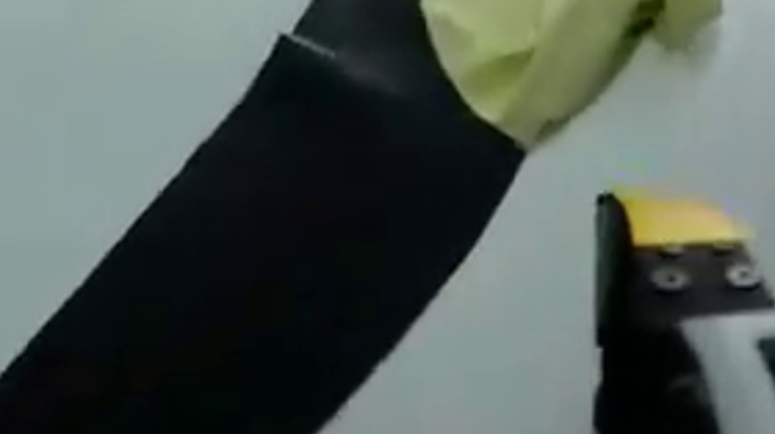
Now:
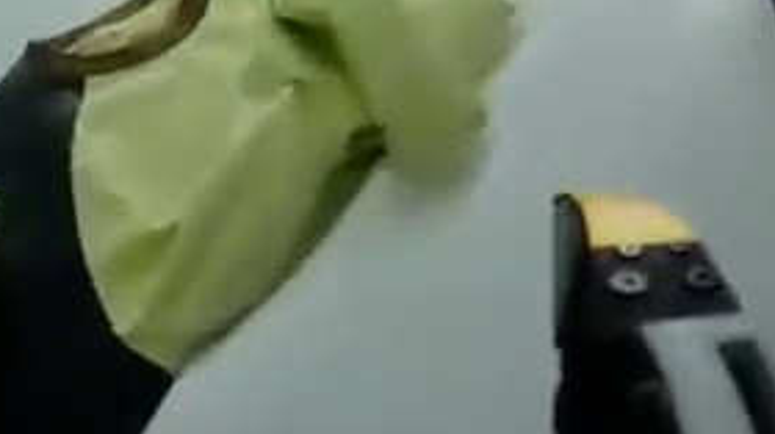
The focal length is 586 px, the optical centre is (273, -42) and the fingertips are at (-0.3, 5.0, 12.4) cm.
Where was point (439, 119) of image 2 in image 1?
[695, 4]
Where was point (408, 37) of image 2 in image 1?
out of view
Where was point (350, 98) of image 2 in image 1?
out of view
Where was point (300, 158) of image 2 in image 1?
[608, 14]
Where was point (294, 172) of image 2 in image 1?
[606, 22]
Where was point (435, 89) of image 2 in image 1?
out of view
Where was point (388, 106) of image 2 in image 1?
out of view
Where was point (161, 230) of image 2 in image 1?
[512, 54]
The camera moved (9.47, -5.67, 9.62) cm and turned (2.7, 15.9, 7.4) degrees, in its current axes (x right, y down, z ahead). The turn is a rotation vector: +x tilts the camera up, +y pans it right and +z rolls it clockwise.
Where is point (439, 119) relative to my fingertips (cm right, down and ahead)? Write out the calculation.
In image 1: (695, 4)
Lens distortion: too large to triangulate
Depth ≈ 24.4 cm
Right of the camera ≈ 7.3 cm
Down from the camera ≈ 7.1 cm
Offset = (right, down, depth) - fingertips = (7.3, 7.1, 24.4) - (-0.3, 5.0, 12.4) = (7.6, 2.1, 12.0) cm
Between the fingers? no
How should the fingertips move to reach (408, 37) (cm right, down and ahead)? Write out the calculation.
In image 1: out of view, so can't triangulate
Depth ≈ 26.3 cm
Right of the camera ≈ 6.2 cm
Down from the camera ≈ 3.6 cm
Offset = (right, down, depth) - fingertips = (6.2, 3.6, 26.3) - (-0.3, 5.0, 12.4) = (6.5, -1.4, 13.9) cm
Between the fingers? no
